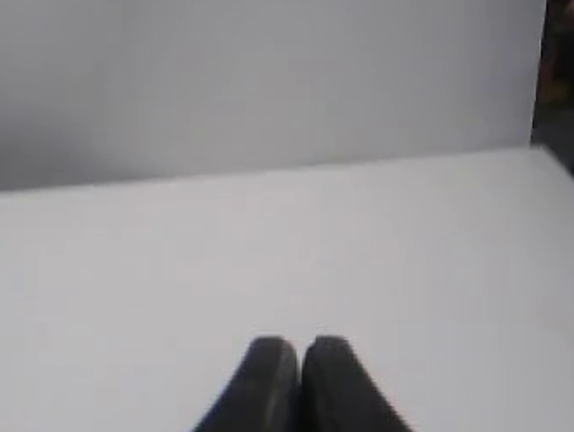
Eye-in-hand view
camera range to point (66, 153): 75.4 centimetres
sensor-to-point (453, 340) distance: 50.2 centimetres
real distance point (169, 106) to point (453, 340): 35.4 centimetres
